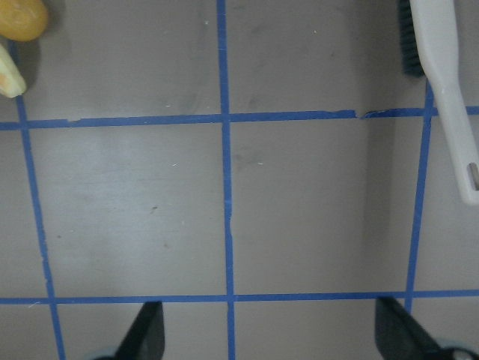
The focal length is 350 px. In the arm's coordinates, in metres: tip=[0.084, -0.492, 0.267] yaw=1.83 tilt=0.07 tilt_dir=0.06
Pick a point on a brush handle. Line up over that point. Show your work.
Brush handle: pixel (432, 15)
Where the gripper would land: (255, 188)
Offset right in the image ~ 0.173 m
Offset up in the image ~ 0.180 m
Image right, in the arm's axes = (cos(yaw), sin(yaw)) = (cos(1.83), sin(1.83)) = (-0.256, 0.967)
Image up, in the arm's axes = (-sin(yaw), cos(yaw)) = (-0.967, -0.256)
Move = offset right * image right + offset up * image up = 0.173 * (-0.256, 0.967) + 0.180 * (-0.967, -0.256) = (-0.218, 0.121) m
Target = tip + move = (0.084, -0.492) + (-0.218, 0.121) = (-0.134, -0.371) m
Length of the move = sqrt((-0.218)**2 + 0.121**2) = 0.249 m
Already lined up (within 0.02 m)? 0.249 >= 0.02, so no
